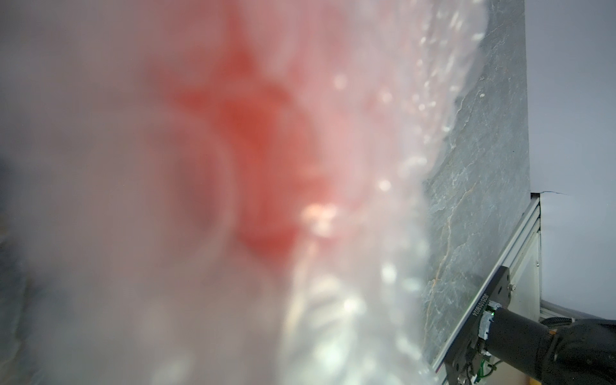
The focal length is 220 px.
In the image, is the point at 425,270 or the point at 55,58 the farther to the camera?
the point at 425,270

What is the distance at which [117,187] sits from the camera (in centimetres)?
8.9

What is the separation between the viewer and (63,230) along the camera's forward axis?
0.082 meters

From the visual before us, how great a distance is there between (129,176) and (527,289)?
0.665 m

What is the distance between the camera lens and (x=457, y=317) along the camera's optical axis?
0.901 ft

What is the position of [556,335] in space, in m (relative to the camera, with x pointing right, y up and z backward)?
(0.285, -0.157, -0.248)

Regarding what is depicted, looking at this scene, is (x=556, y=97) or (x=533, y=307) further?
(x=533, y=307)

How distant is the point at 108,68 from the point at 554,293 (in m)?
0.823

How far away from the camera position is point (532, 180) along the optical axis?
0.436m

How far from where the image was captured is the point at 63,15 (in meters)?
0.078

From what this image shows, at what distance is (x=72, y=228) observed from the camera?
3.27 inches

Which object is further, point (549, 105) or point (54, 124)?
point (549, 105)

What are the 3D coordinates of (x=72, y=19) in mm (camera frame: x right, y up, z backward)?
(-88, 59, -80)

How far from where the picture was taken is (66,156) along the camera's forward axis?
0.081m

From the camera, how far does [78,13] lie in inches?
3.16

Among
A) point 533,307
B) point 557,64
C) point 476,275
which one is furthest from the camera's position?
point 533,307

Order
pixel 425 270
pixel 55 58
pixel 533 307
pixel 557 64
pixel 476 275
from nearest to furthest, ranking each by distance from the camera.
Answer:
1. pixel 55 58
2. pixel 425 270
3. pixel 476 275
4. pixel 557 64
5. pixel 533 307

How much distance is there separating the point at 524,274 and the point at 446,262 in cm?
33.4

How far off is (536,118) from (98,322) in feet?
1.983

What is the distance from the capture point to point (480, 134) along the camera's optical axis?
275 millimetres

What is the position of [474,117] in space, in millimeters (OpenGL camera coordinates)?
(200, 82, -262)

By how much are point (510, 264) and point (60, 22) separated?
1.850ft

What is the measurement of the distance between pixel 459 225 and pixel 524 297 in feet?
1.153
